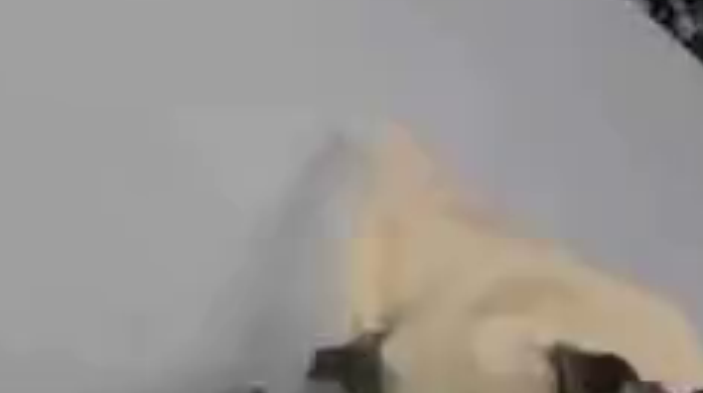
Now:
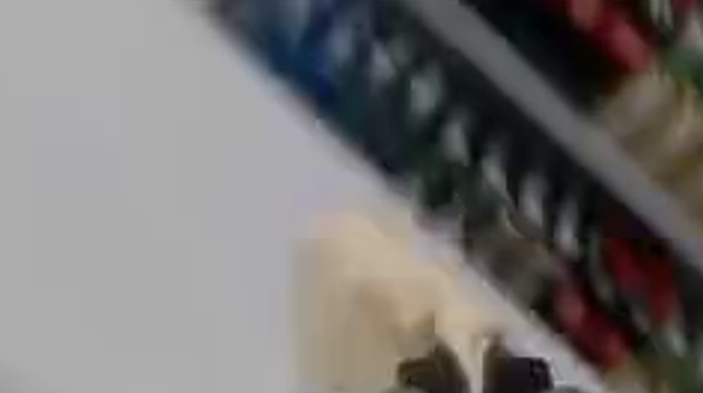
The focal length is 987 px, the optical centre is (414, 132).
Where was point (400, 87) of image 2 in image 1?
out of view
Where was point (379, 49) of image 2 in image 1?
out of view
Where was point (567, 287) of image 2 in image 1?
out of view
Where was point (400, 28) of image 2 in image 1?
out of view
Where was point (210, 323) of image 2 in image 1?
out of view
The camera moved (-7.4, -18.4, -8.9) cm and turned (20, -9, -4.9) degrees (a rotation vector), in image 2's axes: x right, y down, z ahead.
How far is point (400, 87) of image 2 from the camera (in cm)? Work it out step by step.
Same point in image 1: out of view, so can't triangulate
Estimated depth ≈ 137.9 cm
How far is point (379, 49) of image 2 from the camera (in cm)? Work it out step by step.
Same point in image 1: out of view, so can't triangulate
Estimated depth ≈ 141.7 cm
